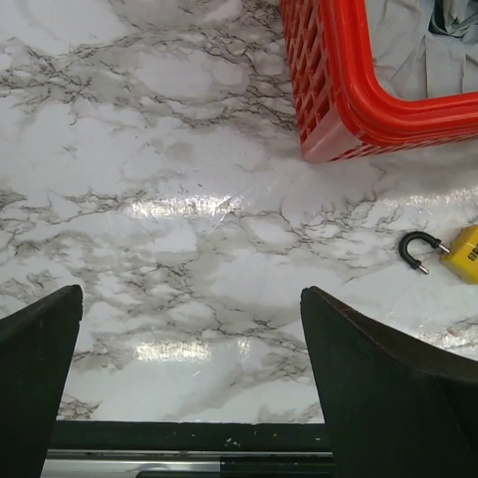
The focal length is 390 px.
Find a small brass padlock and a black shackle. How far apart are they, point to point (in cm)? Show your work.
Small brass padlock: at (477, 256), depth ≈ 35.4 cm
Black shackle: at (413, 236), depth ≈ 37.8 cm
Difference across the image ≈ 5.0 cm
Depth difference = 37.8 − 35.4 = 2.4 cm
Total distance = √(difference across the image² + depth difference²) = √(5.0² + 2.4²) = 5.5 cm
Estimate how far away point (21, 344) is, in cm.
10.1
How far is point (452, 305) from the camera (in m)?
0.38
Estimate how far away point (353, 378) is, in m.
0.10
